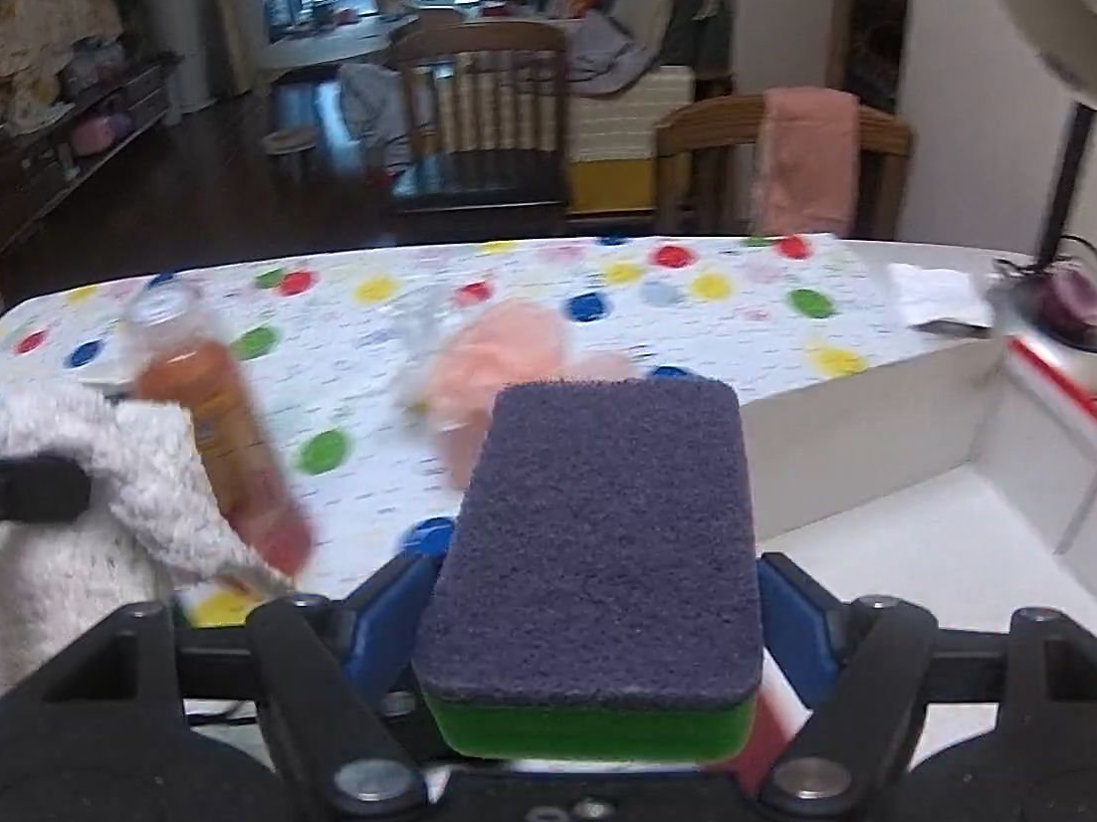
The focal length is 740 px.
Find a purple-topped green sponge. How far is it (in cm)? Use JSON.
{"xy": [592, 619], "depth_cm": 12.3}
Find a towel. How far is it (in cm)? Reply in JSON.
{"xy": [808, 152], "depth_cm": 109.0}
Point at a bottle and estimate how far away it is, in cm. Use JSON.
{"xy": [189, 367], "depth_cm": 31.1}
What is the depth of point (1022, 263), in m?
0.706
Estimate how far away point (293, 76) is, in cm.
295.0
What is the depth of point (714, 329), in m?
0.602
